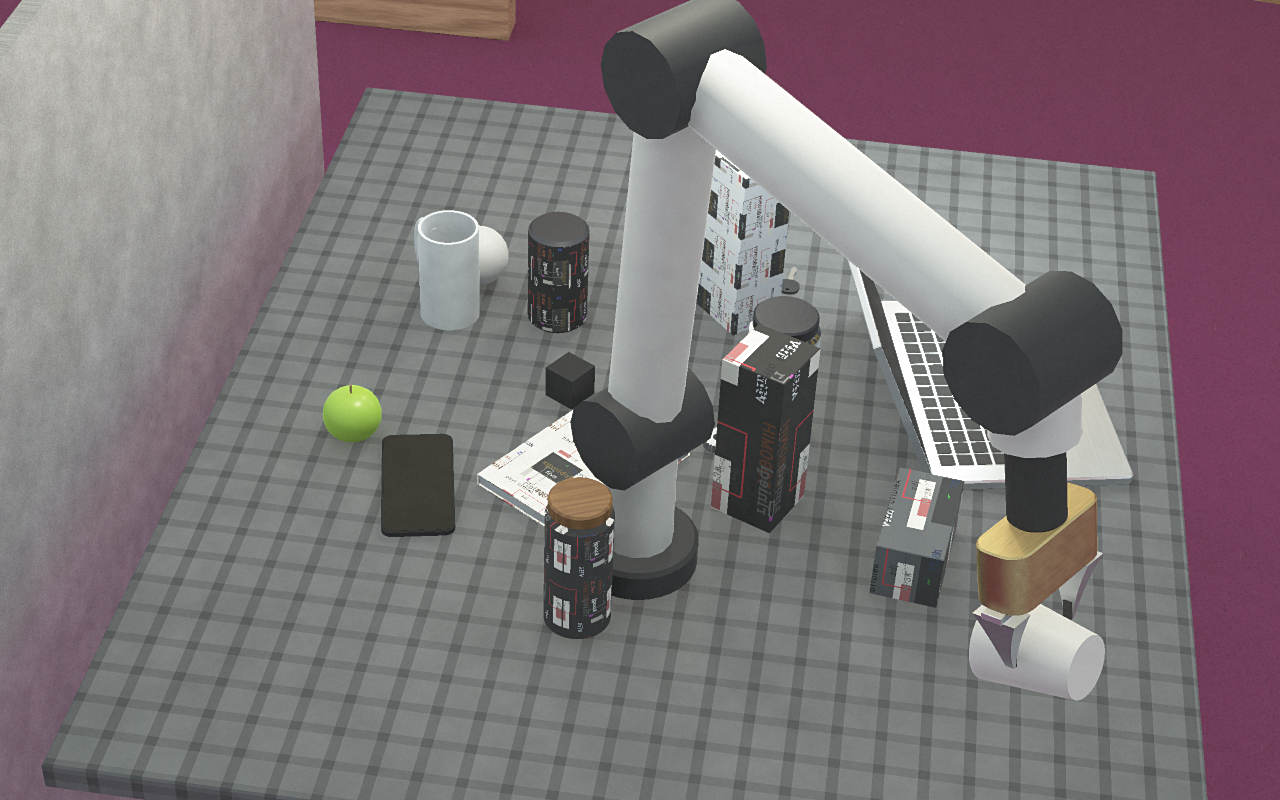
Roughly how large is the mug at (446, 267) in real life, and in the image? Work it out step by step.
Real span ≈ 13.0 cm
Opposite edges: (446, 210), (447, 329)
Span in the image = √((447 - 446)² + (329 - 210)²) = 119 px
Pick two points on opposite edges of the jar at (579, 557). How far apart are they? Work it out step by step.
Real span ≈ 6.2 cm
Opposite edges: (544, 557), (612, 558)
Span in the image = √((612 - 544)² + (558 - 557)²) = 68 px
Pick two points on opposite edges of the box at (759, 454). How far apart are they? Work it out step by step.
Real span ≈ 20.1 cm
Opposite edges: (752, 525), (774, 330)
Span in the image = √((774 - 752)² + (525 - 330)²) = 196 px
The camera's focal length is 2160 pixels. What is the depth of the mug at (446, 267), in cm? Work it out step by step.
Distance = focal length × real span / span in the image = 2160 × 13.0 / 119 = 236.0 cm
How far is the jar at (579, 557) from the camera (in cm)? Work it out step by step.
Distance = focal length × real span / span in the image = 2160 × 6.2 / 68 = 196.9 cm
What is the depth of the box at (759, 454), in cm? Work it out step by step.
Distance = focal length × real span / span in the image = 2160 × 20.1 / 196 = 221.5 cm
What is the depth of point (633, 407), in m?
1.933
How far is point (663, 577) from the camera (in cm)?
203.6
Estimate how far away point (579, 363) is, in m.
2.276
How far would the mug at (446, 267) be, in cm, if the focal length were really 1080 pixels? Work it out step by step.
Distance = focal length × real span / span in the image = 1080 × 13.0 / 119 = 118.0 cm
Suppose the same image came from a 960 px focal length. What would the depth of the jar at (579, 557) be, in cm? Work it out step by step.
Distance = focal length × real span / span in the image = 960 × 6.2 / 68 = 87.5 cm
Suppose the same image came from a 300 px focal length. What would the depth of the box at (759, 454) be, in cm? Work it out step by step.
Distance = focal length × real span / span in the image = 300 × 20.1 / 196 = 30.8 cm
